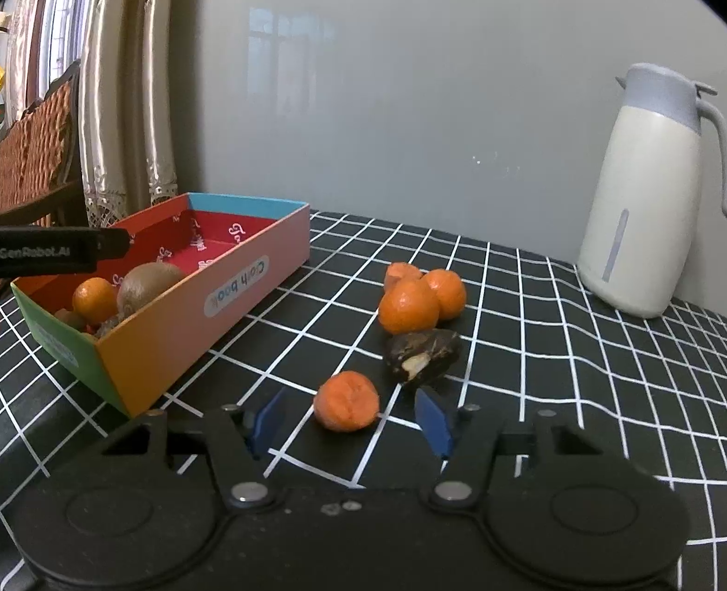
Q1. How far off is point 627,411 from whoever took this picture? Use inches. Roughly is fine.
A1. 7in

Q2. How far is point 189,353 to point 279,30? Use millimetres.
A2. 525mm

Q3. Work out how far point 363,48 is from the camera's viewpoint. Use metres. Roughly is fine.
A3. 0.40m

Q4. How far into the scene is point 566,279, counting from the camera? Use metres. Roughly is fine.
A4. 0.34m

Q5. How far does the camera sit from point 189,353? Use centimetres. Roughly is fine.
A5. 20cm

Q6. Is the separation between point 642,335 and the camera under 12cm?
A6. no

